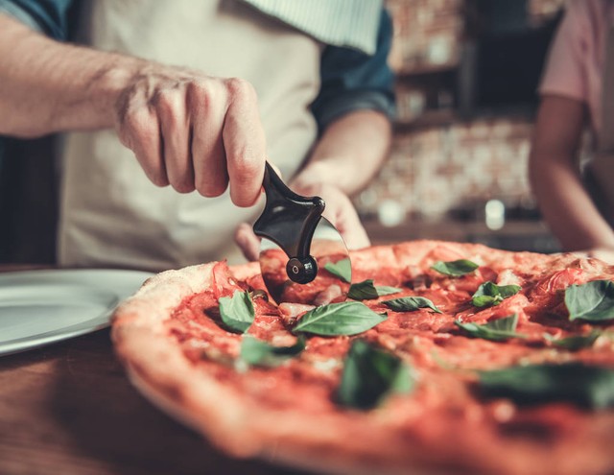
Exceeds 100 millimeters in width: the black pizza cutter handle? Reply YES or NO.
NO
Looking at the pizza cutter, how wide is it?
61 millimeters
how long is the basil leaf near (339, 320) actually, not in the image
56 millimeters
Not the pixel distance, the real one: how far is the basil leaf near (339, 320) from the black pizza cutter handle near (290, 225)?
97 millimeters
